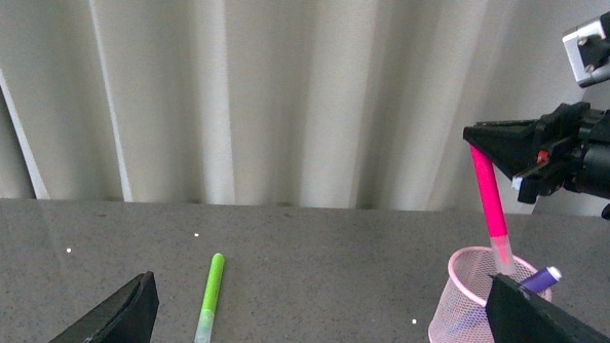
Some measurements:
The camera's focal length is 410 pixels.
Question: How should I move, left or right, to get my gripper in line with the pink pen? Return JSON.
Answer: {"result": "right"}

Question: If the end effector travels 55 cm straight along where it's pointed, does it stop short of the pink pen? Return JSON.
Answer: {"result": false}

